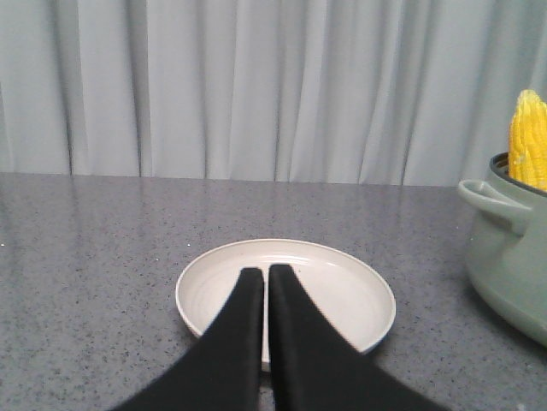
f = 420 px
Does the right half of the photo contain more or less of the corn near (528, 123) than the left half?
=> More
To keep the corn near (528, 123) in view, which half of the photo should you cover, the left or right?
=> Left
